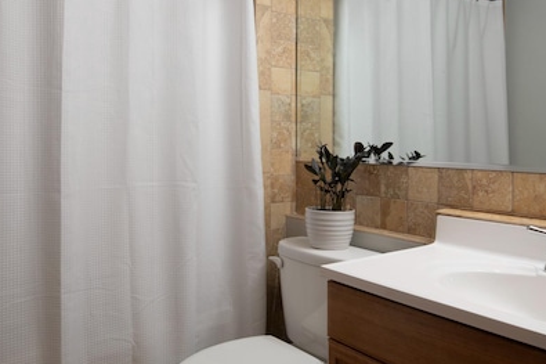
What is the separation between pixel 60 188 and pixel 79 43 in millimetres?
471

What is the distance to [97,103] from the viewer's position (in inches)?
58.2

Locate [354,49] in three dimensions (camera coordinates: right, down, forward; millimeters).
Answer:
(326, -536, 1846)

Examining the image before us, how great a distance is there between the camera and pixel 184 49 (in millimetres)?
1655

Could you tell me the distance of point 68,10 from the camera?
1.40 meters

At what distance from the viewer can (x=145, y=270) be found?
1.61m

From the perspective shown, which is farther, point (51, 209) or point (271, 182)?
point (271, 182)

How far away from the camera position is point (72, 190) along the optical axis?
56.0 inches

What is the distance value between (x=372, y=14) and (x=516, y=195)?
0.86 meters

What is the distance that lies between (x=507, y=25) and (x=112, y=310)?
4.99ft

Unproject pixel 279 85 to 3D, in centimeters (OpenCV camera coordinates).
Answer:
(3, -42, 196)

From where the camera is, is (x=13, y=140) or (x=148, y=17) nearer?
(x=13, y=140)

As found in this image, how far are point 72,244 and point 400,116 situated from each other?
1212 mm

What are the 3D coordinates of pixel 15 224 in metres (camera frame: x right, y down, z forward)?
(-0.77, 0.13, 1.35)

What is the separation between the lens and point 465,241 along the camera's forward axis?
1.37m

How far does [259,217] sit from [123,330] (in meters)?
0.64

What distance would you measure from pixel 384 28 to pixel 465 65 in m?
0.38

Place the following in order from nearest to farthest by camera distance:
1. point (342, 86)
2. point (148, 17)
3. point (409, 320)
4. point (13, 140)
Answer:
point (409, 320) → point (13, 140) → point (148, 17) → point (342, 86)

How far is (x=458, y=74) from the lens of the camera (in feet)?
4.97

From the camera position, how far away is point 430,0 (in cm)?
159

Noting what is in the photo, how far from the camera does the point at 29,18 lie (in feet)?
4.39

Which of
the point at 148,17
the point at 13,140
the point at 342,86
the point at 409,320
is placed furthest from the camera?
the point at 342,86

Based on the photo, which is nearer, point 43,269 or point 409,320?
point 409,320
